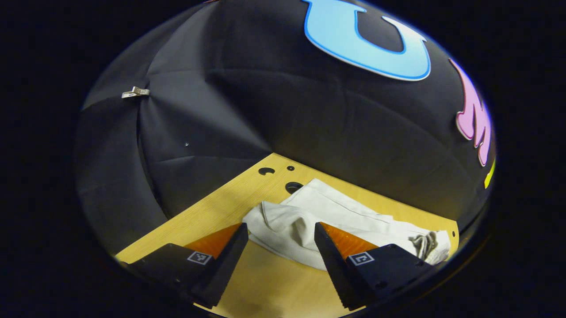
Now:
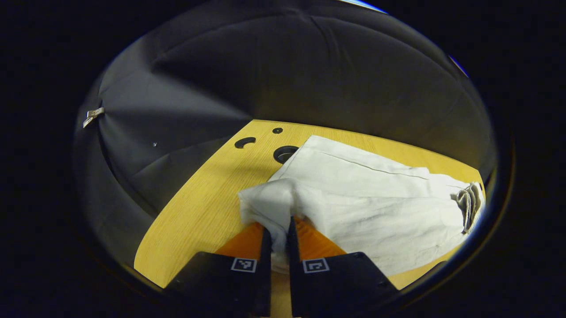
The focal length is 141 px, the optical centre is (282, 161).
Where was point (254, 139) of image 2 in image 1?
[273, 171]
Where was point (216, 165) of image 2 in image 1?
[242, 183]
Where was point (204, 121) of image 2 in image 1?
[235, 142]
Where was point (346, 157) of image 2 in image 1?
[333, 199]
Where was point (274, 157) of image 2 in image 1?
[285, 188]
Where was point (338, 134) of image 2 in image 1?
[333, 181]
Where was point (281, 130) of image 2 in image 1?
[293, 168]
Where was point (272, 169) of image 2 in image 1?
[282, 196]
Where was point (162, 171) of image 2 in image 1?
[181, 168]
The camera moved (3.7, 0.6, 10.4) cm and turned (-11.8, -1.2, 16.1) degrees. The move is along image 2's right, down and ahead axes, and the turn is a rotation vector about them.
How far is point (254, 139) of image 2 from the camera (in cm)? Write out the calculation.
Same point in image 1: (273, 171)
Lens distortion: small
With the camera's turn undone = (273, 171) rotated by (11.8, 1.2, -16.1) degrees = (275, 144)
Disparity in x = 275 - 254 = 21 px
Pixels from centre = 275 - 282 = -7 px
Depth = (focal length * move right - pixels from centre * move ahead) / disparity = (141 * 3.7 - (-7) * 10.4) / 21 = (521.7 - (-72.8)) / 21 = 594.5 / 21 = 28.3 cm
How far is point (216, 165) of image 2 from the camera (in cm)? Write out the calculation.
Same point in image 1: (242, 183)
Lens distortion: too large to triangulate
Depth by eye: about 22.5 cm
